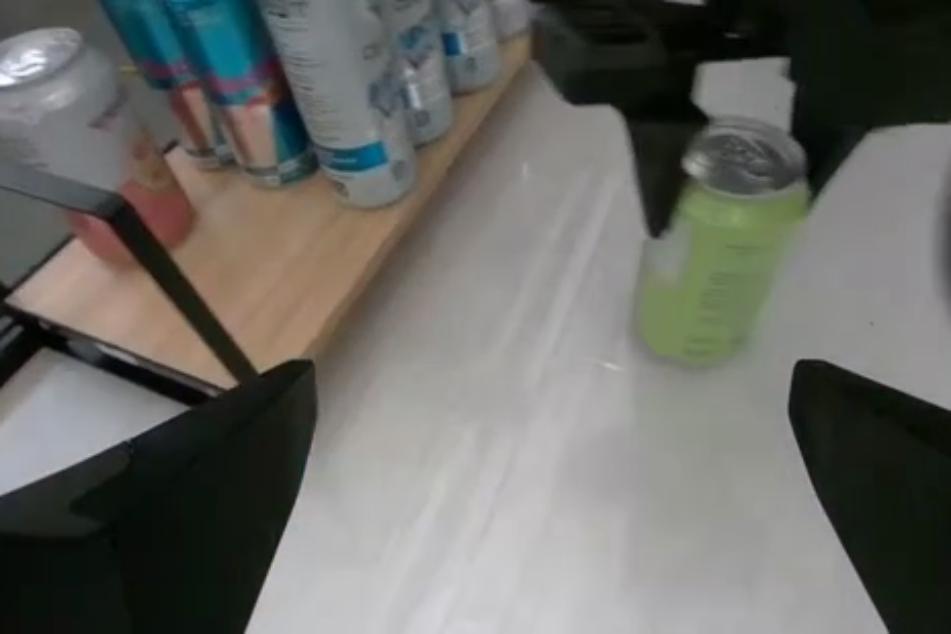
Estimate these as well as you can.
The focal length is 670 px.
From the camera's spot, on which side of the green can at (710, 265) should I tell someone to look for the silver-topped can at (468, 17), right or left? left
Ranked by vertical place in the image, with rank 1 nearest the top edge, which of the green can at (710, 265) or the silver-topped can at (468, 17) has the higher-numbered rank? the green can
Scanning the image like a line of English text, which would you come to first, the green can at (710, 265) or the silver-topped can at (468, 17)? the silver-topped can
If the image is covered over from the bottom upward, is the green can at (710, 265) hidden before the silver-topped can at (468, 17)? yes
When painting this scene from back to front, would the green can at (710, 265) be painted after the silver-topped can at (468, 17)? yes
